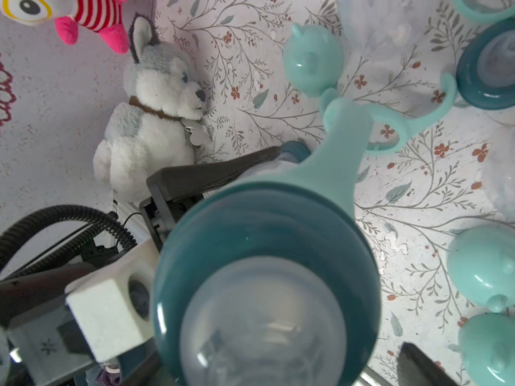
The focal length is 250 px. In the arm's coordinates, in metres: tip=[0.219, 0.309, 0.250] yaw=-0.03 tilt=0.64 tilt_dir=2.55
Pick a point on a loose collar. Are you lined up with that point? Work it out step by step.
Loose collar: at (509, 63)
Going straight down, the gripper lands at: (397, 239)
Gap right in the image: about 0.080 m
Gap up in the image: about 0.153 m
Image right, in the arm's axes = (cos(yaw), sin(yaw)) = (cos(-0.03), sin(-0.03)) = (1.000, -0.030)
Image up, in the arm's axes = (-sin(yaw), cos(yaw)) = (0.030, 1.000)
Move = gap right * image right + gap up * image up = 0.080 * (1.000, -0.030) + 0.153 * (0.030, 1.000) = (0.085, 0.151) m
Goal = tip + move = (0.219, 0.309) + (0.085, 0.151) = (0.304, 0.460) m
Length of the move = sqrt(0.085^2 + 0.151^2) = 0.173 m
Lined up (within 0.02 m)? 0.173 >= 0.02, so no
